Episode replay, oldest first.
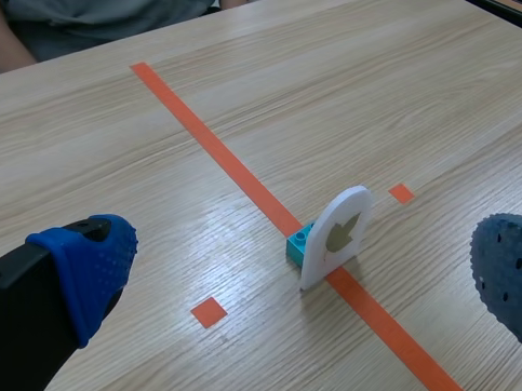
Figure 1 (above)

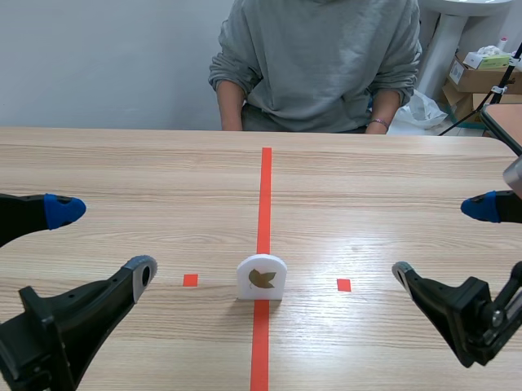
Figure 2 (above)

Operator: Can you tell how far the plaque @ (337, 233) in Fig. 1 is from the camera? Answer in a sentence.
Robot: It's about 30.4 cm away.
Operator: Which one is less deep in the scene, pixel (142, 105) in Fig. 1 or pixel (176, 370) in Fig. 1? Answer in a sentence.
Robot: Pretty sure it's pixel (176, 370) in Fig. 1.
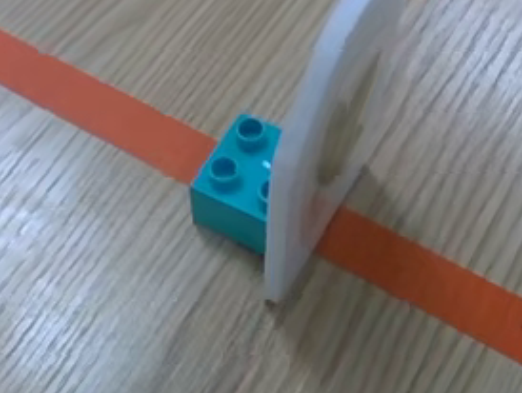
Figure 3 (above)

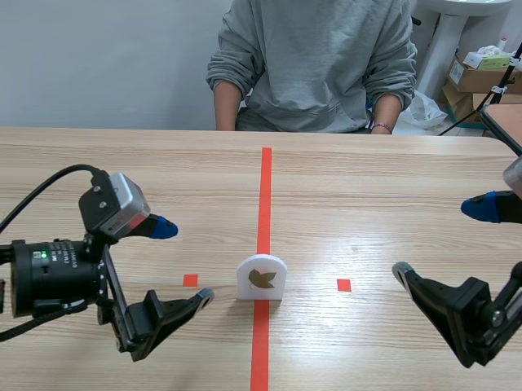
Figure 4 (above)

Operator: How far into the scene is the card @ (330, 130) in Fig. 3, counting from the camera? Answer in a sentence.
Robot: I'd say 18.4 cm.
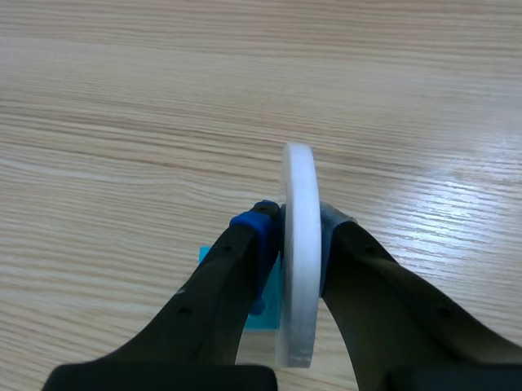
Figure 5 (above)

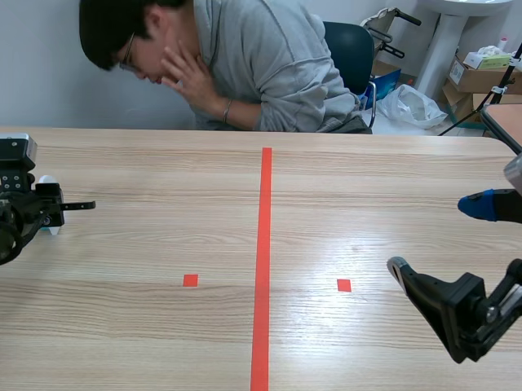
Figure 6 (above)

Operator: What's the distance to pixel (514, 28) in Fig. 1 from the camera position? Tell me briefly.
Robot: Roughly 63.3 cm.
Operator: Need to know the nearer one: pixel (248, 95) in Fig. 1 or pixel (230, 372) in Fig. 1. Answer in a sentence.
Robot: Pixel (230, 372) in Fig. 1 is the nearer one.
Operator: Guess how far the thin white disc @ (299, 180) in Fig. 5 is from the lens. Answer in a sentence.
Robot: The depth is 12.0 cm.
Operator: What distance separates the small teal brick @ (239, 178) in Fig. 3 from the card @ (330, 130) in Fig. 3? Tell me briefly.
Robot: approx 3.9 cm
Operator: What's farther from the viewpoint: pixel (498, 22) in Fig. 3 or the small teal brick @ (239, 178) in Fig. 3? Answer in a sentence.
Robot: I'd go with pixel (498, 22) in Fig. 3.
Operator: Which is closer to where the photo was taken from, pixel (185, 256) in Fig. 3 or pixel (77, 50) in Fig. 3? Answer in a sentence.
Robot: Pixel (185, 256) in Fig. 3 is the nearer one.
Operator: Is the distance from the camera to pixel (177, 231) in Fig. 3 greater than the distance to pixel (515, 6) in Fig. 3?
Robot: Nope.
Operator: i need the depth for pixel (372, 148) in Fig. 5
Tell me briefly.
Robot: About 17.4 cm from the camera.
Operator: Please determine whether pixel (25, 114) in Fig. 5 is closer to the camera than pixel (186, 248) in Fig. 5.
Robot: Nope.
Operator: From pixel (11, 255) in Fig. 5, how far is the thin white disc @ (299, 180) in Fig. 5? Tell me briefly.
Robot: Approximately 16.1 cm.
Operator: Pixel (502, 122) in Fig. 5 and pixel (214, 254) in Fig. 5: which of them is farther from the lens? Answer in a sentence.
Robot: Pixel (502, 122) in Fig. 5 is the more distant one.
